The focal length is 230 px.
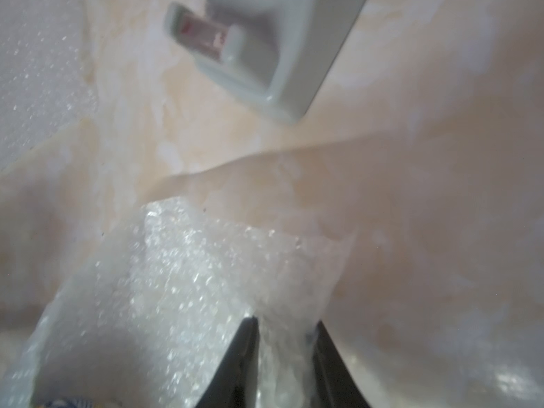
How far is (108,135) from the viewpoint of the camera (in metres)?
0.181

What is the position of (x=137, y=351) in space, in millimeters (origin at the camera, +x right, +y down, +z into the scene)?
(-91, 93, 165)

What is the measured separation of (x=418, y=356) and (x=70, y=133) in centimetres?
28.0

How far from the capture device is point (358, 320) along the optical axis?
0.330 feet

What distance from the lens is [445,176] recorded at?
0.083 meters

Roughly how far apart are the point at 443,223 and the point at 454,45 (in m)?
0.059

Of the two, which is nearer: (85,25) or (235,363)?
(235,363)

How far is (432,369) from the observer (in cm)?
8.8

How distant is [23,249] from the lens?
0.259 m

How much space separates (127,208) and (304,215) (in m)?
0.133

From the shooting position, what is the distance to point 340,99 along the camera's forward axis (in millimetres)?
99

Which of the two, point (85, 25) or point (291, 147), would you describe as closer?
point (291, 147)

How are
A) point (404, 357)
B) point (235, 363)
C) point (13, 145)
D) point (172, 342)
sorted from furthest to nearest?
point (13, 145), point (172, 342), point (404, 357), point (235, 363)

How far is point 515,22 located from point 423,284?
0.088 m

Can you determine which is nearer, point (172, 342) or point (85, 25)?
point (172, 342)

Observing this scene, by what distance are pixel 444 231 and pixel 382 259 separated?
24 millimetres

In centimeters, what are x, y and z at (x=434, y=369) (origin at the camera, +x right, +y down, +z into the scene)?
(6.2, 5.9, 8.8)

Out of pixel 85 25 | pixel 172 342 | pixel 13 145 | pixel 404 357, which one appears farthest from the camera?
pixel 13 145

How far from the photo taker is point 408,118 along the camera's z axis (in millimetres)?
87

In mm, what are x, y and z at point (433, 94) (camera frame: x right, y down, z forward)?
(60, -38, 83)

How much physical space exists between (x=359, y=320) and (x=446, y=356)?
3.2cm

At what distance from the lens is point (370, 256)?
0.097 meters

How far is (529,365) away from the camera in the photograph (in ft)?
0.245
